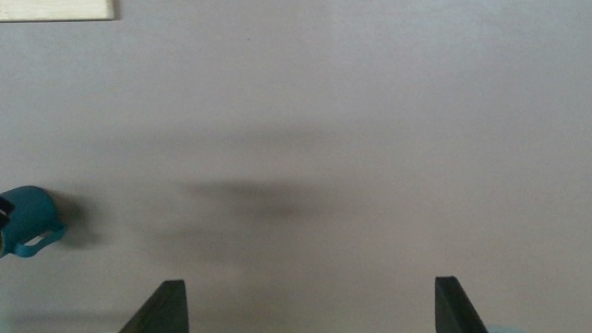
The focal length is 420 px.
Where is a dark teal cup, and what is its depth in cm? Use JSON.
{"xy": [31, 224], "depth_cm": 57.4}
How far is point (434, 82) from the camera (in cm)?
57.1
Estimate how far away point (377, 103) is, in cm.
58.1
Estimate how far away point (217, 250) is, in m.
0.636
